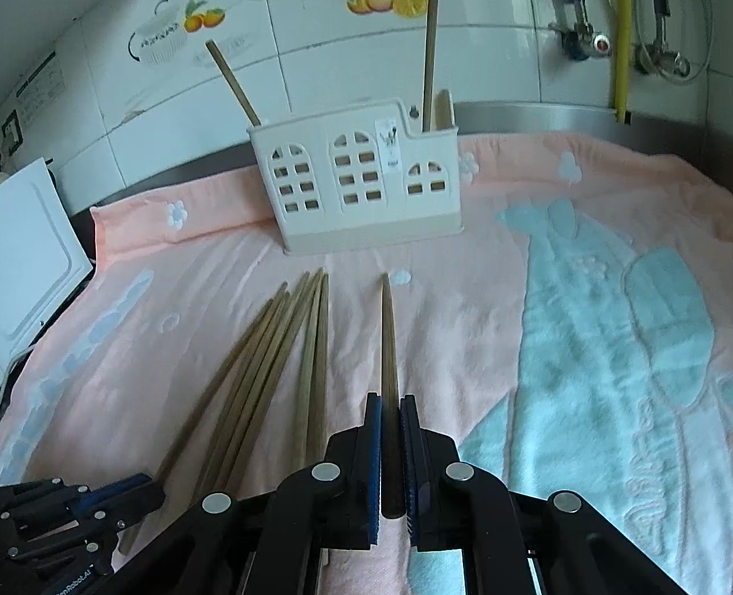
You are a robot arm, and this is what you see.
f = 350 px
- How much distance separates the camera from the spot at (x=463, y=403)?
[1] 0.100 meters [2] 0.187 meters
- [2] 0.187 meters
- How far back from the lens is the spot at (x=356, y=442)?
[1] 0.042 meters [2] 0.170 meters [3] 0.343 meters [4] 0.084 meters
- [4] 0.084 meters
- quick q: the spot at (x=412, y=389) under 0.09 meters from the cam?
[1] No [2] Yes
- [1] No
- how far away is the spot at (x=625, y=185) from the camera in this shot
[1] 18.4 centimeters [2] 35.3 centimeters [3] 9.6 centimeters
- [2] 35.3 centimeters
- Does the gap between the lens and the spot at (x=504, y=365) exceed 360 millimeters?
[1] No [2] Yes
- [1] No
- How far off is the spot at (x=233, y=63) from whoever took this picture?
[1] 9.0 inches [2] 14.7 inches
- [2] 14.7 inches
